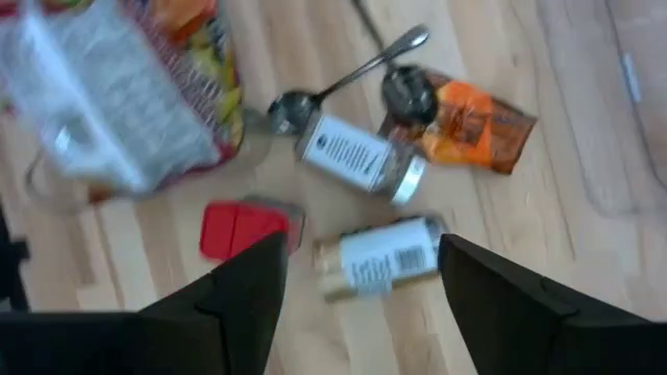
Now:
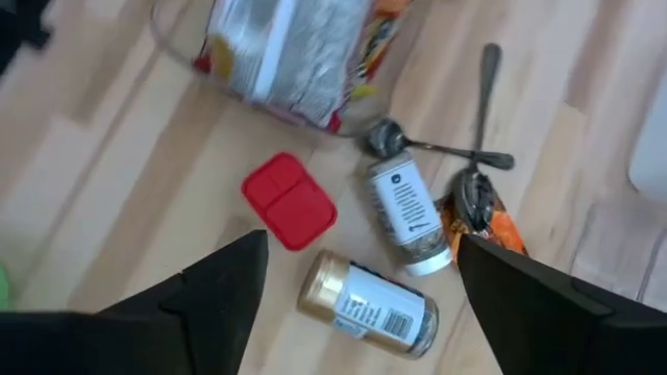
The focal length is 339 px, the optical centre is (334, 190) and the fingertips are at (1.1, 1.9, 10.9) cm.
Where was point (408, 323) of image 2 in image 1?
[419, 252]
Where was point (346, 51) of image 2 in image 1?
[167, 99]
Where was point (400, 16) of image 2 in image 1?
[216, 8]
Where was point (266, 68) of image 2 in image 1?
[123, 165]
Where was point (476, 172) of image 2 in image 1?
[395, 70]
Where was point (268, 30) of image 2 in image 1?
[98, 139]
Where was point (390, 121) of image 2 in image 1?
[283, 97]
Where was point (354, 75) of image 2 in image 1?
[206, 100]
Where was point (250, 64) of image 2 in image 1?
[114, 170]
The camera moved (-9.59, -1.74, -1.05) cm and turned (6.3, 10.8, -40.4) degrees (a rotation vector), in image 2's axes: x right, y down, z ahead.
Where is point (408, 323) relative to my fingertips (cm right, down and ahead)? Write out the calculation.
Match in image 1: (419, 252)
Lens distortion: small
Without the rotation = (419, 252) rotated by (-6.3, -10.8, 40.4) degrees = (286, 307)
Shift in x = 286 - 408 = -122 px
Pixels from centre = 286 - 334 = -48 px
Depth = (focal length × move right - pixels from centre × move ahead) / shift = (339 × (-9.59) - (-48) × (-1.05)) / (-122) = (-3251.01 - 50.4) / (-122) = -3301.41 / (-122) = 27.1 cm
Right of the camera = (x - centre x) × depth / focal length = (408 - 334) × 27.1 / 339 = 5.9 cm
Down from the camera = (y - centre y) × depth / focal length = (323 - 190) × 27.1 / 339 = 10.6 cm
From the fingertips = (right, down, depth) - fingertips = (5.9, 10.6, 27.1) - (1.1, 1.9, 10.9) = (4.8, 8.7, 16.2) cm
Is that point where the fingertips would close? no
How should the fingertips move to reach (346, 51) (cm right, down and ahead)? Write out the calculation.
Match in image 1: (167, 99)
Lens distortion: small
Without the rotation = (167, 99) rotated by (-6.3, -10.8, 40.4) degrees = (190, 17)
Shift in x = 190 - 346 = -156 px
Pixels from centre = 190 - 334 = -144 px
Depth = (focal length × move right - pixels from centre × move ahead) / shift = (339 × (-9.59) - (-144) × (-1.05)) / (-156) = (-3251.01 - 151.2) / (-156) = -3402.21 / (-156) = 21.8 cm
Right of the camera = (x - centre x) × depth / focal length = (346 - 334) × 21.8 / 339 = 0.8 cm
Down from the camera = (y - centre y) × depth / focal length = (51 - 190) × 21.8 / 339 = -8.9 cm
From the fingertips = (right, down, depth) - fingertips = (0.8, -8.9, 21.8) - (1.1, 1.9, 10.9) = (-0.3, -10.8, 10.9) cm
Is that point where the fingertips would close? no
